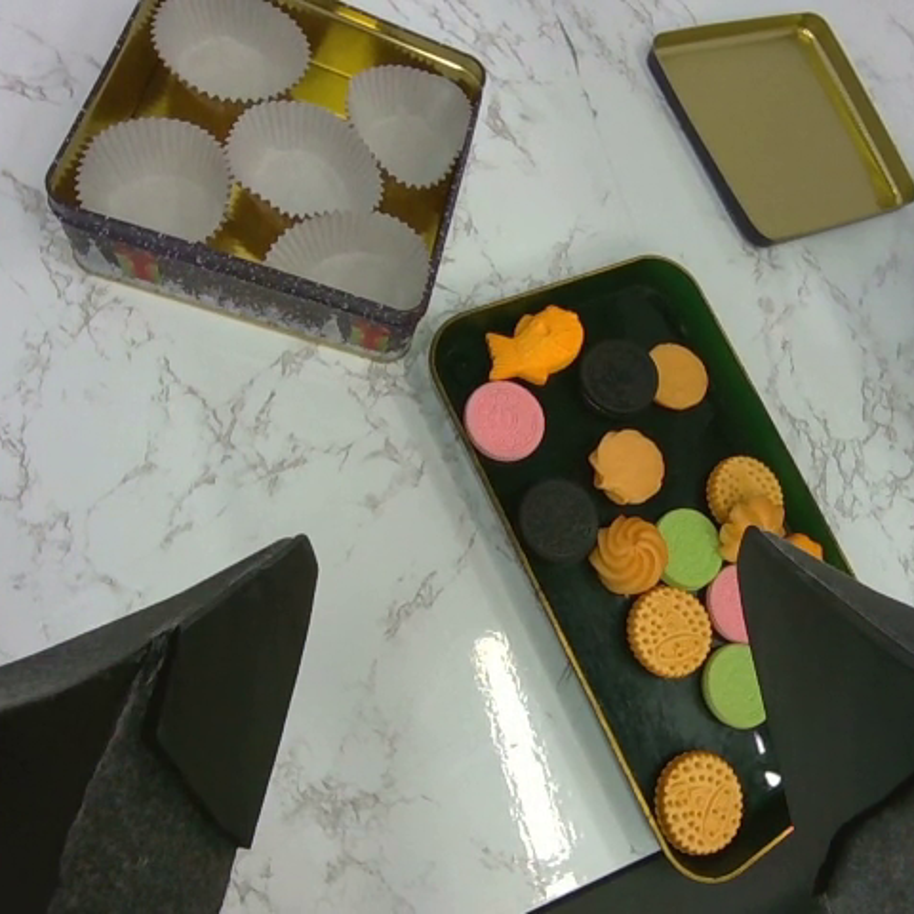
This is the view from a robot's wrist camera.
Is the paper cup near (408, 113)'s pixel column index in the image lower than the round orange cookie near (699, 800)'s?
yes
Going sideways from the left border of the picture to the round orange cookie near (699, 800), would the path cross the pink cookie near (505, 419)'s horizontal position?
yes
